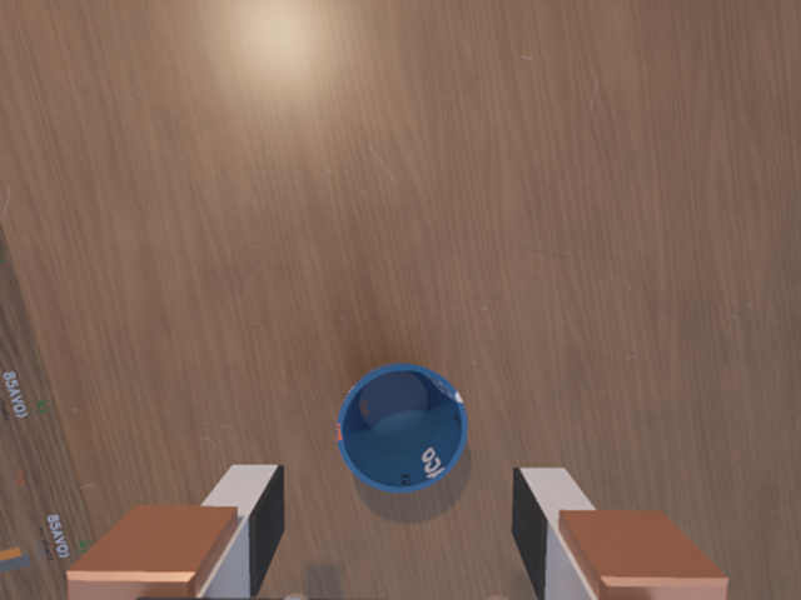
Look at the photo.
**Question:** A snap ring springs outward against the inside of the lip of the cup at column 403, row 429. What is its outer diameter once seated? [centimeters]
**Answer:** 5.1cm

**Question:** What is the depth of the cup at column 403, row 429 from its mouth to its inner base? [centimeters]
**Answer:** 3.8cm

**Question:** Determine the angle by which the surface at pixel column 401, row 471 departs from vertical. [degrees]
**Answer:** 11°

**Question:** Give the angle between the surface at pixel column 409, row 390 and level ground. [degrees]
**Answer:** 0°

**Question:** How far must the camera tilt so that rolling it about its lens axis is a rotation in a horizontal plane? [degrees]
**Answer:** 9°

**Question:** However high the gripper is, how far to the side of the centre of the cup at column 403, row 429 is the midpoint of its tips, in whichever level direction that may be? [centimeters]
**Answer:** 0.9cm

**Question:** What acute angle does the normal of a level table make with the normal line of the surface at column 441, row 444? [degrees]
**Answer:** 78°

